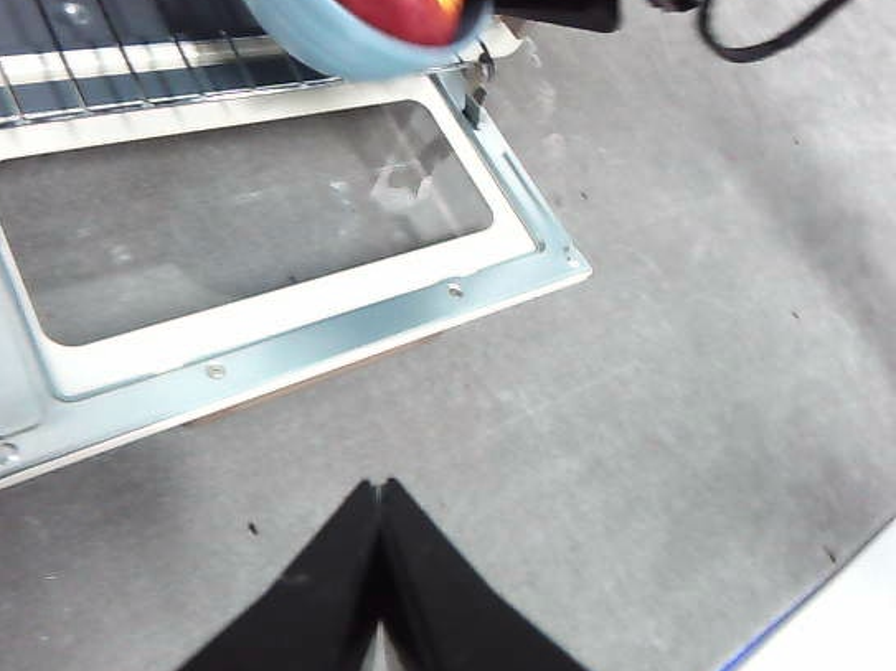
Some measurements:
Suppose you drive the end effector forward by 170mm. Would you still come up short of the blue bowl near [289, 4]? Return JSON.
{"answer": true}
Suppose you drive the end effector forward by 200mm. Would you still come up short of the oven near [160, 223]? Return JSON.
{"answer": true}
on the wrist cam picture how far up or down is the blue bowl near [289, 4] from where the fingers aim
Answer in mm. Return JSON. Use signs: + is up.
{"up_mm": 84}
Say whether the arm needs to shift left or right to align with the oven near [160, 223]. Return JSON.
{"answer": "left"}
